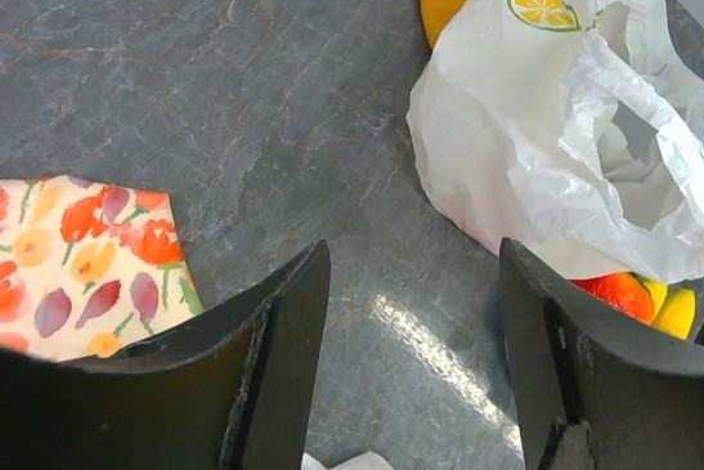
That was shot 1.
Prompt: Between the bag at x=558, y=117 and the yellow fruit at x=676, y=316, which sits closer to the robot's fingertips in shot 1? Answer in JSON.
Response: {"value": "bag"}

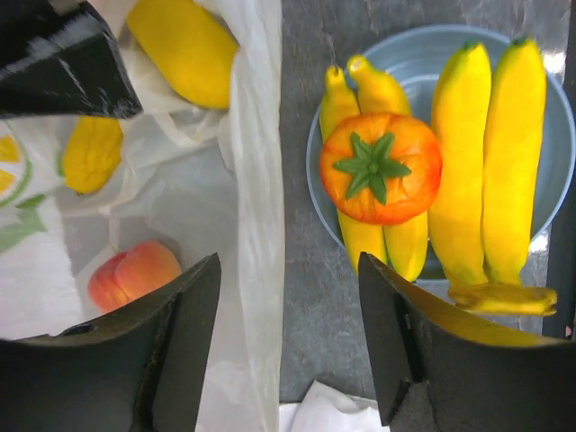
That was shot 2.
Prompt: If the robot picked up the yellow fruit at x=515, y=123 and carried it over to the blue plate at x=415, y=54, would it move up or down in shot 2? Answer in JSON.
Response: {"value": "up"}

